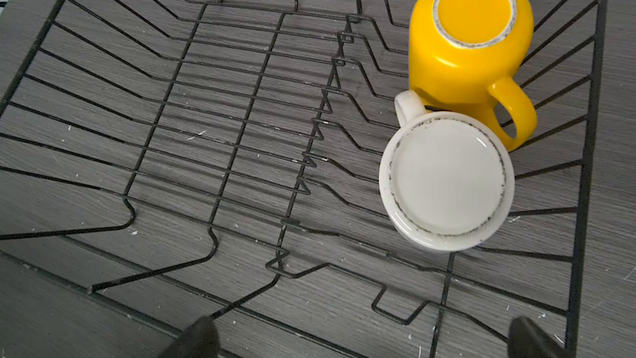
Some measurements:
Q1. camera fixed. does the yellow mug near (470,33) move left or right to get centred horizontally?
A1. left

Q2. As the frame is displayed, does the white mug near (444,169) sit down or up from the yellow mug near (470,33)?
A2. down

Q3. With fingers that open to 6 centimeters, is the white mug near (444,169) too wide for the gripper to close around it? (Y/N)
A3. Y

